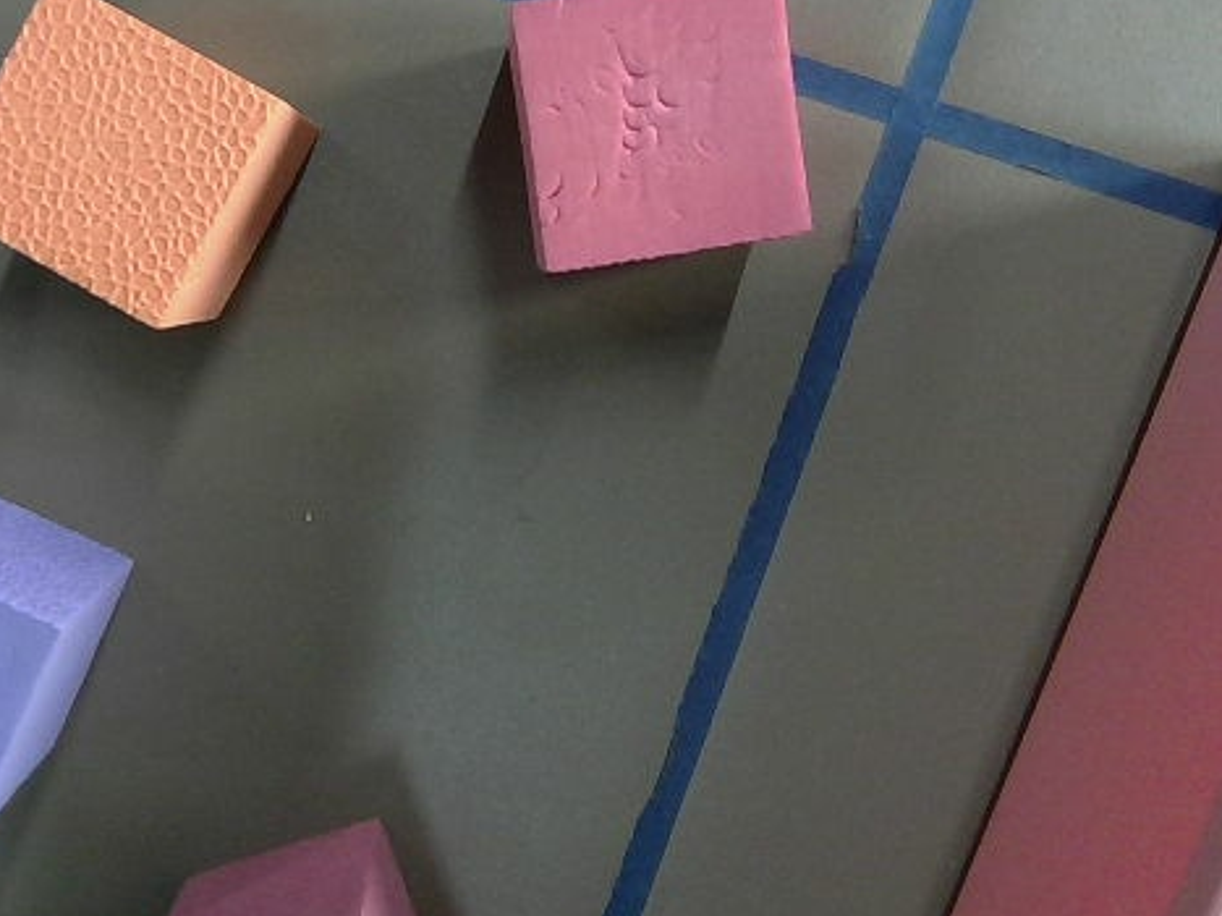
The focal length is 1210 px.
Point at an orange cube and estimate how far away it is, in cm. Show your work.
Location: (119, 181)
Edge pixels: (62, 276), (190, 47)
Span in pixels = sqrt((190 - 62)**2 + (276 - 47)**2) = 262 px
Actual span ~ 5.9 cm
Depth = focal length * actual span / span in pixels = 1210 * 5.9 / 262 = 27.2 cm
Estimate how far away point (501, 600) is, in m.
0.334
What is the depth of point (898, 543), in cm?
32.8
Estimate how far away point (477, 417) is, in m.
0.332
